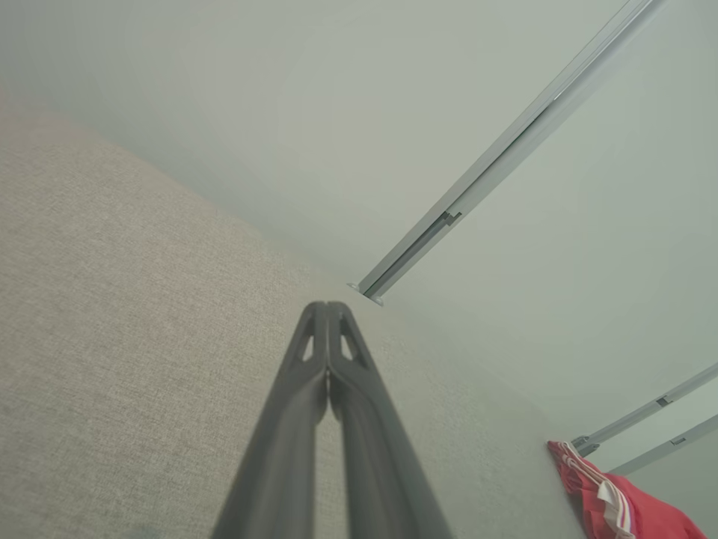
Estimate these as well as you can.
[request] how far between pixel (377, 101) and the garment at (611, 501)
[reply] 66.3 cm
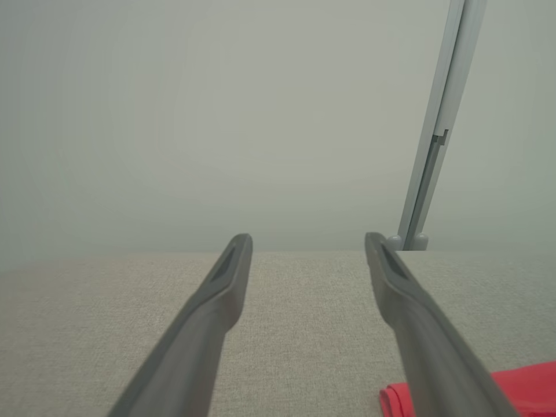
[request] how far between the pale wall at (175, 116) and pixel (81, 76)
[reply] 16.1 cm
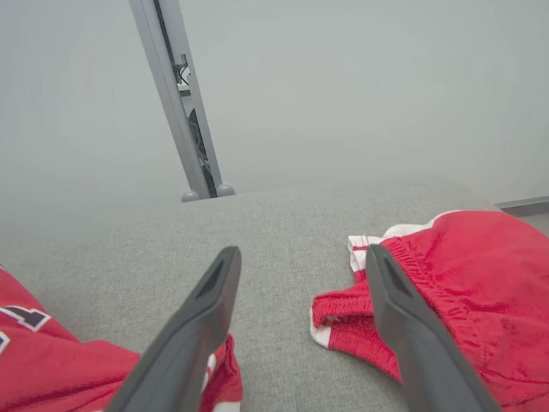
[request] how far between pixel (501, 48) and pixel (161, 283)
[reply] 75.9 cm
